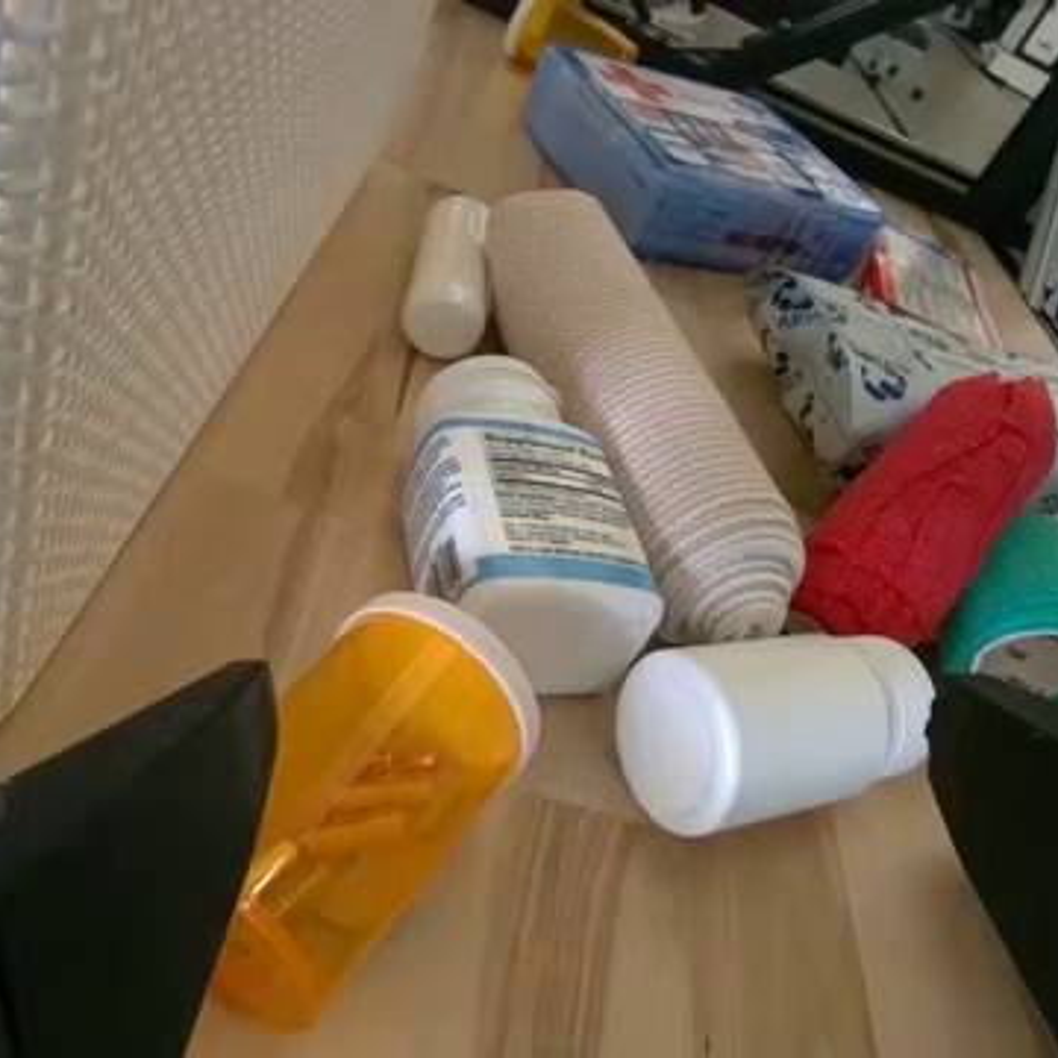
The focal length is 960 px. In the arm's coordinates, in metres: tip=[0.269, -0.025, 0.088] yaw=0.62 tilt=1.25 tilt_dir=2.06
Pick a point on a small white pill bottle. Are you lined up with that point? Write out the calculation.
Small white pill bottle: at (518, 524)
Spot straight below the gripper: (378, 1028)
Error right in the picture ≈ 0.009 m
Error up in the picture ≈ 0.095 m
Picture right, in the arm's axes = (cos(yaw), sin(yaw)) = (cos(0.62), sin(0.62)) = (0.814, 0.581)
Picture up, in the arm's axes = (-sin(yaw), cos(yaw)) = (-0.581, 0.814)
Move = error right × picture right + error up × picture up = 0.009 × (0.814, 0.581) + 0.095 × (-0.581, 0.814) = (-0.048, 0.083) m
New position = tip + move = (0.269, -0.025) + (-0.048, 0.083) = (0.221, 0.058) m
Length of the move = √((-0.048)² + 0.083²) = 0.096 m
Lined up (within 0.02 m)? 0.096 ≥ 0.02, so no
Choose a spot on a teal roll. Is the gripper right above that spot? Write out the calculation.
Teal roll: at (1033, 630)
Spot straight below the gripper: (378, 1028)
Error right in the picture ≈ 0.168 m
Error up in the picture ≈ 0.121 m
Picture right, in the arm's axes = (cos(yaw), sin(yaw)) = (cos(0.62), sin(0.62)) = (0.814, 0.581)
Picture up, in the arm's axes = (-sin(yaw), cos(yaw)) = (-0.581, 0.814)
Move = error right × picture right + error up × picture up = 0.168 × (0.814, 0.581) + 0.121 × (-0.581, 0.814) = (0.066, 0.196) m
New position = tip + move = (0.269, -0.025) + (0.066, 0.196) = (0.335, 0.171) m
Length of the move = √(0.066² + 0.196²) = 0.207 m
Lined up (within 0.02 m)? 0.207 ≥ 0.02, so no
